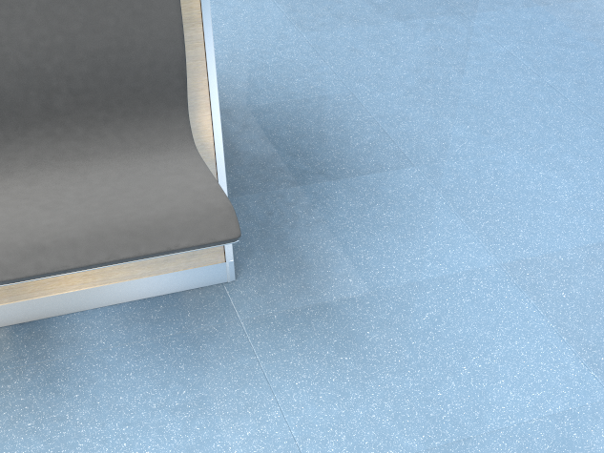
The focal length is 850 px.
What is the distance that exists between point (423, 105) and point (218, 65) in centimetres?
76

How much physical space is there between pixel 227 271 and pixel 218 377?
1.10ft

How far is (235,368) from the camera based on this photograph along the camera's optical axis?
193 centimetres

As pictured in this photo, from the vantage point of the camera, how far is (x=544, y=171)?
2687mm

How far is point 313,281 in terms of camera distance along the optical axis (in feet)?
7.19

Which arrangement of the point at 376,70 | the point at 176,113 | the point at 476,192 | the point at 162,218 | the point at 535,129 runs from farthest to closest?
the point at 376,70, the point at 535,129, the point at 476,192, the point at 176,113, the point at 162,218

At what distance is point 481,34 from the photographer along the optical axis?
346 cm

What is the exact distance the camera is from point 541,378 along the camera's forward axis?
1981 millimetres

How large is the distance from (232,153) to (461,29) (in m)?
1.34

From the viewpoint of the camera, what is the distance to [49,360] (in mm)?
1912

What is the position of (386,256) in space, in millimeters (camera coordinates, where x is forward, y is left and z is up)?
(2298, -229, -80)

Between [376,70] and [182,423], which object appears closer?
[182,423]

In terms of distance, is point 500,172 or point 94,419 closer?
point 94,419

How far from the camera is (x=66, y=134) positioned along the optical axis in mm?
1878

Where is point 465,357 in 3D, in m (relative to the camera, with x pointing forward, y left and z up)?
(2.02, -0.39, -0.31)

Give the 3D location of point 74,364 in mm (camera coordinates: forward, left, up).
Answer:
(1906, 518, -316)

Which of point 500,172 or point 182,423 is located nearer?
point 182,423

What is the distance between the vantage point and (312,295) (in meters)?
2.15

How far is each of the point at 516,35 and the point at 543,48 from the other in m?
0.13

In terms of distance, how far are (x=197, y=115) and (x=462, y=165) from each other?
1006 mm

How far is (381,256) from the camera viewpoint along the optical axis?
2.30 metres

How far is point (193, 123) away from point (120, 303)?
1.57 ft

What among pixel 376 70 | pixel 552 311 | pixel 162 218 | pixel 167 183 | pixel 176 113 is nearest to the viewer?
pixel 162 218
